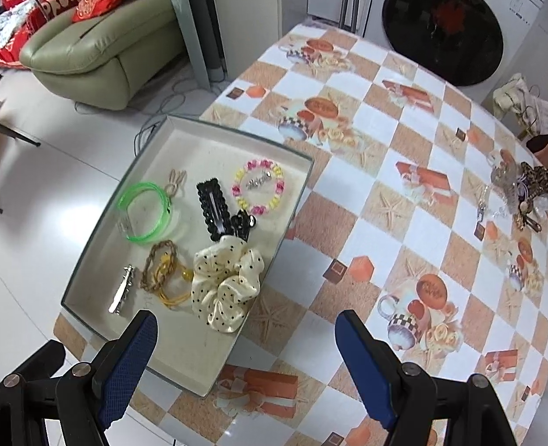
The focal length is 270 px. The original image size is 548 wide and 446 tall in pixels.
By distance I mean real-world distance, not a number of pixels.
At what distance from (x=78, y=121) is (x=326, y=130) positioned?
1394 millimetres

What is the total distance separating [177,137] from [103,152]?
934 millimetres

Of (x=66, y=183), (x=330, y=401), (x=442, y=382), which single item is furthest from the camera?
(x=66, y=183)

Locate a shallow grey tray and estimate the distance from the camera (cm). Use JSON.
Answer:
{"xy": [95, 251], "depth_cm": 28.4}

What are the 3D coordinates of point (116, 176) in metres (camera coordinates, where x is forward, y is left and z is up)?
(0.973, 0.644, 0.204)

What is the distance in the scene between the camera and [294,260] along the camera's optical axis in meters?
0.304

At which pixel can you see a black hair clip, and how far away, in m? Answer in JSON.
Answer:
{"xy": [214, 207], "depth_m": 0.309}

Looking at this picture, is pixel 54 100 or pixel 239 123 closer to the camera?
pixel 239 123

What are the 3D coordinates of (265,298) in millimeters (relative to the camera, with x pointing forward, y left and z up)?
(289, 9, -82)

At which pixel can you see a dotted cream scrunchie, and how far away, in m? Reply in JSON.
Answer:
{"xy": [229, 284], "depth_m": 0.239}

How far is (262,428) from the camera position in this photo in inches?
9.28

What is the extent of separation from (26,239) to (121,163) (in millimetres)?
628

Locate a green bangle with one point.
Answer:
(145,213)

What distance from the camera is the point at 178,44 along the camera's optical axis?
959 mm

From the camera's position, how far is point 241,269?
0.794 ft

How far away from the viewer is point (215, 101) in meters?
0.383

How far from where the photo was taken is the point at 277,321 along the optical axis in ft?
0.919

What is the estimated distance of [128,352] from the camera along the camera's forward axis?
7.7 cm

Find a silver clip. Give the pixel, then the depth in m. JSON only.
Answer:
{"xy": [122, 289], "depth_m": 0.273}

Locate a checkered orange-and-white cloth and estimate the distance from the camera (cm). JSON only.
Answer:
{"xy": [406, 225], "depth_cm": 32.1}

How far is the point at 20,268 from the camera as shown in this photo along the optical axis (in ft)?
2.721

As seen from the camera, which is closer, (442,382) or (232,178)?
(442,382)

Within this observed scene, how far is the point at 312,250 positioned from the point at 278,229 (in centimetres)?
4.6
